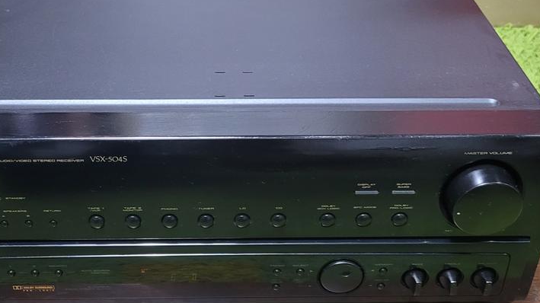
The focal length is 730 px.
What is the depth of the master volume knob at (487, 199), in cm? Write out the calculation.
Edge pixels: (442, 199), (523, 199)
True size ≈ 5.2 cm
Apparent size = 523 − 442 = 81 px
Distance = focal length × true size / apparent size = 730 × 5.2 / 81 = 46.9 cm
